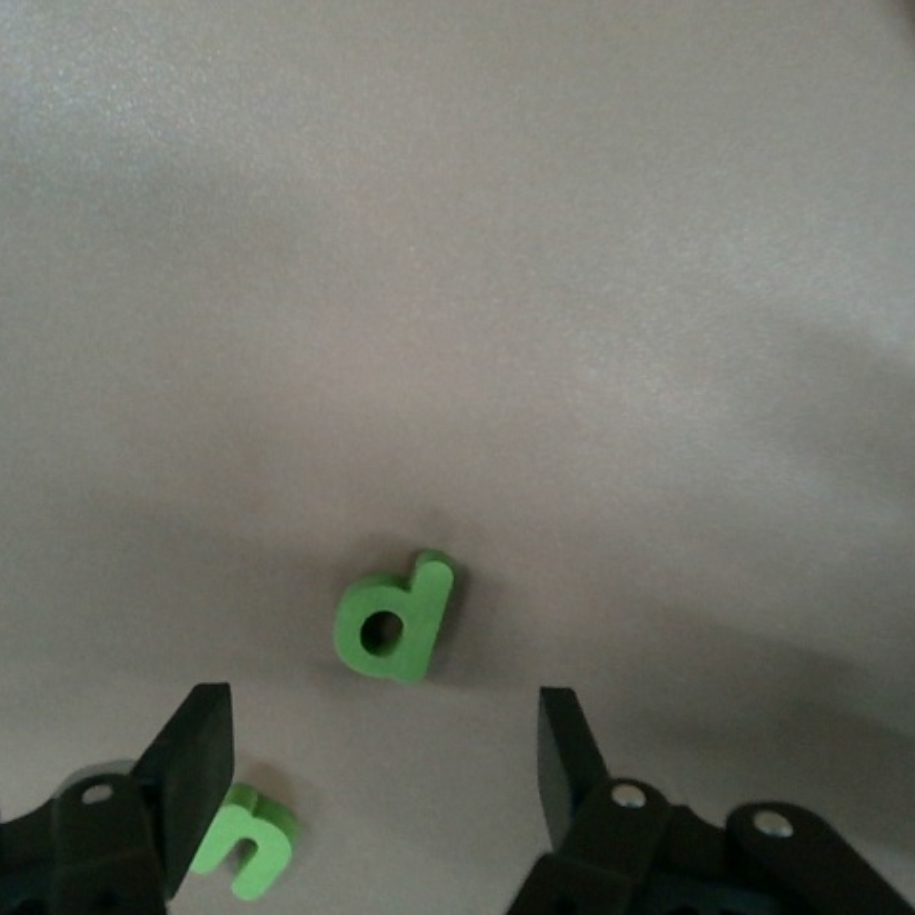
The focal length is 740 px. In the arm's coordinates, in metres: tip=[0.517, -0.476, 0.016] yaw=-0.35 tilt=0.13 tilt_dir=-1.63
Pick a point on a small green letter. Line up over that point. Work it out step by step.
Small green letter: at (387, 624)
Spot straight below the gripper: (384, 696)
Offset right in the picture ≈ 0.002 m
Offset up in the picture ≈ 0.021 m
Picture right, in the arm's axes = (cos(yaw), sin(yaw)) = (cos(-0.35), sin(-0.35)) = (0.939, -0.343)
Picture up, in the arm's axes = (-sin(yaw), cos(yaw)) = (0.343, 0.939)
Move = offset right · picture right + offset up · picture up = 0.002 · (0.939, -0.343) + 0.021 · (0.343, 0.939) = (0.009, 0.019) m
Goal = tip + move = (0.517, -0.476) + (0.009, 0.019) = (0.526, -0.457) m
Length of the move = √(0.009² + 0.019²) = 0.021 m
Lined up already (within 0.02 m)? 0.021 ≥ 0.02, so no
